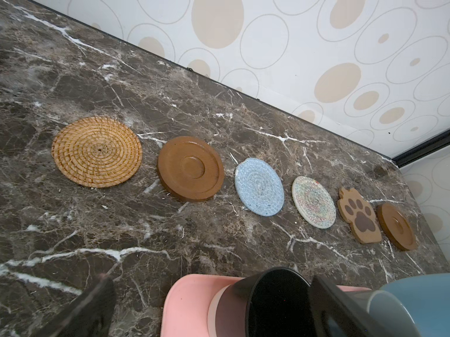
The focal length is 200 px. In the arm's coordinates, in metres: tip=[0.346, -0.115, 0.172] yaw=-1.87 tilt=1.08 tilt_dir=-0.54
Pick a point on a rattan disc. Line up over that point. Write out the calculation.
Rattan disc: pixel (96, 147)
Where the gripper would land: (151, 303)
Gap right in the image ≈ -0.101 m
Gap up in the image ≈ 0.170 m
Image right, in the arm's axes = (cos(yaw), sin(yaw)) = (cos(-1.87), sin(-1.87)) = (-0.295, -0.956)
Image up, in the arm's axes = (-sin(yaw), cos(yaw)) = (0.956, -0.295)
Move = gap right * image right + gap up * image up = -0.101 * (-0.295, -0.956) + 0.170 * (0.956, -0.295) = (0.192, 0.046) m
Goal = tip + move = (0.346, -0.115) + (0.192, 0.046) = (0.538, -0.069) m
Length of the move = sqrt(0.192^2 + 0.046^2) = 0.197 m
Lined up before the move (within 0.02 m)? 0.197 >= 0.02, so no
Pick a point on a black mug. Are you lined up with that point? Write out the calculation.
Black mug: pixel (241, 331)
Where the gripper would land: (151, 303)
Gap right in the image ≈ 0.056 m
Gap up in the image ≈ -0.021 m
Image right, in the arm's axes = (cos(yaw), sin(yaw)) = (cos(-1.87), sin(-1.87)) = (-0.295, -0.956)
Image up, in the arm's axes = (-sin(yaw), cos(yaw)) = (0.956, -0.295)
Move = gap right * image right + gap up * image up = 0.056 * (-0.295, -0.956) + (-0.021) * (0.956, -0.295) = (-0.037, -0.047) m
Goal = tip + move = (0.346, -0.115) + (-0.037, -0.047) = (0.309, -0.162) m
Length of the move = sqrt((-0.037)^2 + (-0.047)^2) = 0.060 m
Lined up (within 0.02 m)? 0.060 >= 0.02, so no
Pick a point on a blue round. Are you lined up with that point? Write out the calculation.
Blue round: pixel (259, 187)
Where the gripper would land: (151, 303)
Gap right in the image ≈ 0.162 m
Gap up in the image ≈ 0.166 m
Image right, in the arm's axes = (cos(yaw), sin(yaw)) = (cos(-1.87), sin(-1.87)) = (-0.295, -0.956)
Image up, in the arm's axes = (-sin(yaw), cos(yaw)) = (0.956, -0.295)
Move = gap right * image right + gap up * image up = 0.162 * (-0.295, -0.956) + 0.166 * (0.956, -0.295) = (0.111, -0.204) m
Goal = tip + move = (0.346, -0.115) + (0.111, -0.204) = (0.457, -0.319) m
Length of the move = sqrt(0.111^2 + (-0.204)^2) = 0.232 m
Lined up (within 0.02 m)? 0.232 >= 0.02, so no
